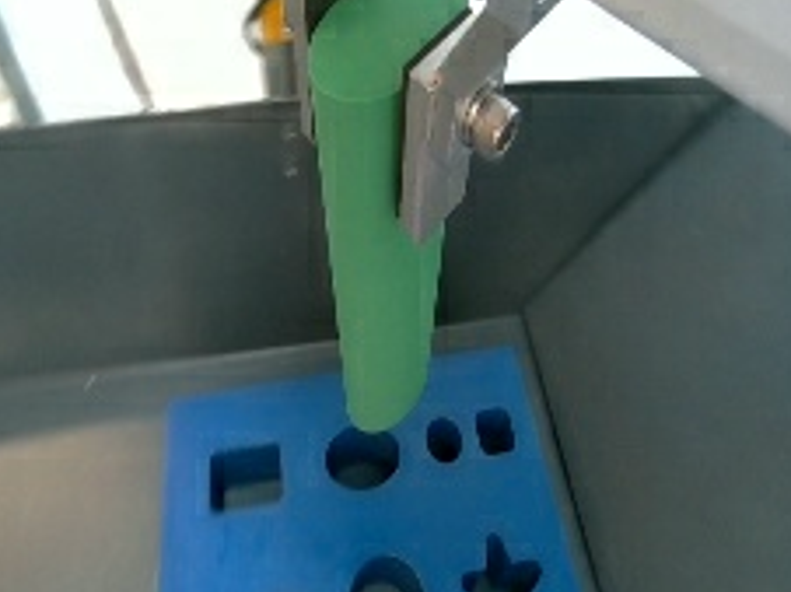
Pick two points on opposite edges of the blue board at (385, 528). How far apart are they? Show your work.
True span ≈ 23.0 cm
Opposite edges: (166, 528), (565, 528)
Span in pixels = 565 - 166 = 399 px
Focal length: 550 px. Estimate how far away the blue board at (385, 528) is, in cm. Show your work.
Depth = focal length · true span / span in pixels = 550 · 23.0 / 399 = 31.7 cm
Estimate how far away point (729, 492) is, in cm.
30.4
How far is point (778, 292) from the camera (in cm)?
30.9
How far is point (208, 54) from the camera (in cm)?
58.4
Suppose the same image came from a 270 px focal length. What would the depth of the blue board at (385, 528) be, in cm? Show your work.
Depth = focal length · true span / span in pixels = 270 · 23.0 / 399 = 15.6 cm
